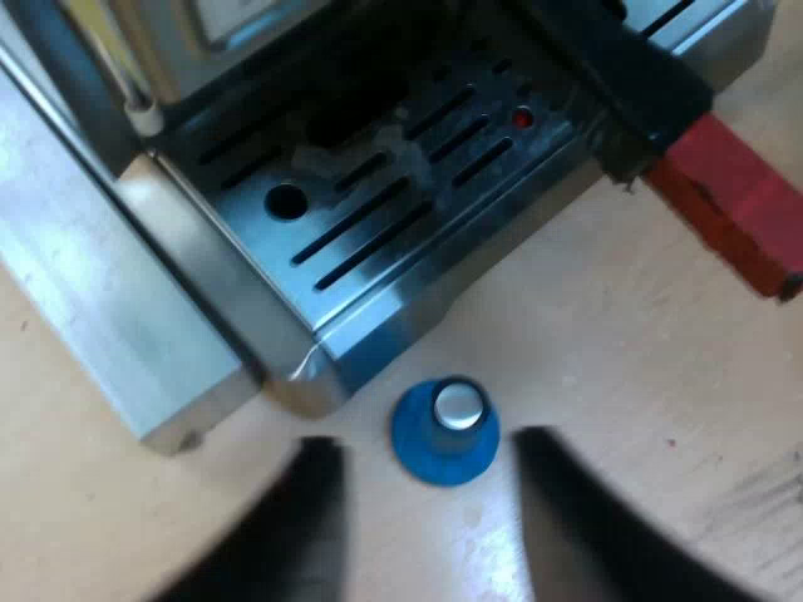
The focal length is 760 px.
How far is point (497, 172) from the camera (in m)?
0.341
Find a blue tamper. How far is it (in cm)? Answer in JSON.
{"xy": [446, 430], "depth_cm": 29.3}
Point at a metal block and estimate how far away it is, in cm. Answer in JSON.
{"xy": [113, 326], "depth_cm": 31.6}
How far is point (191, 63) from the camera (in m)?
0.145
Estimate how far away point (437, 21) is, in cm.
36.5
